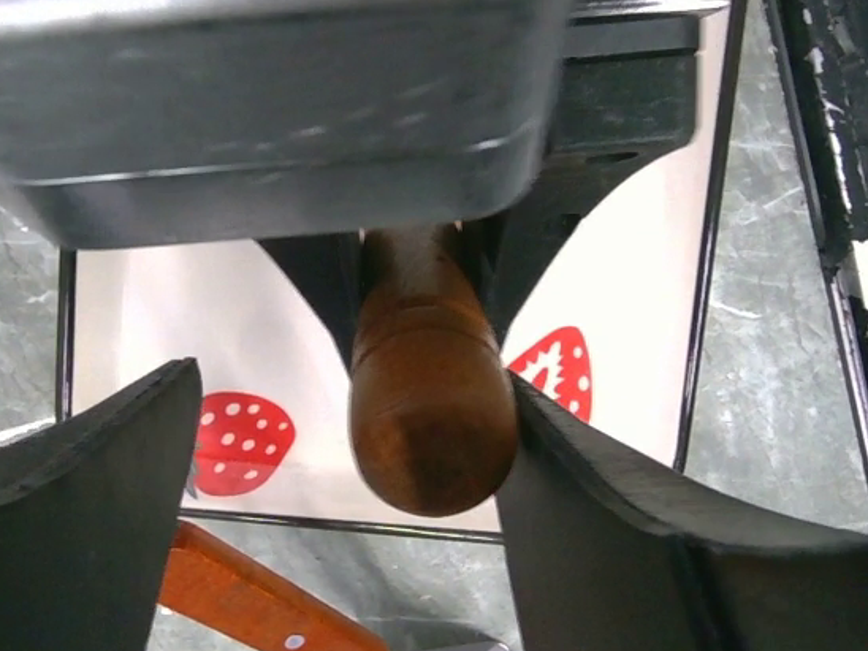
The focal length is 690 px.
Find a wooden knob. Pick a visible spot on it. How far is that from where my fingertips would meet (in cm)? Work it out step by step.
Where the fingertips would meet: at (340, 382), depth ≈ 14.9 cm
Wooden knob: at (433, 401), depth ≈ 10.7 cm
Ahead = object depth − fingertip depth = 10.7 − 14.9 = -4.2 cm
Right of the fingertips ≈ 1.6 cm
Down from the fingertips ≈ -0.2 cm
Distance = √(ahead² + right² + down²) = √((-4.2)² + 1.6² + (-0.2)²) = 4.5 cm
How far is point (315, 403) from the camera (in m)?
0.299
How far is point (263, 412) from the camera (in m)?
0.300
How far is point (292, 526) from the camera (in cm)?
30.8
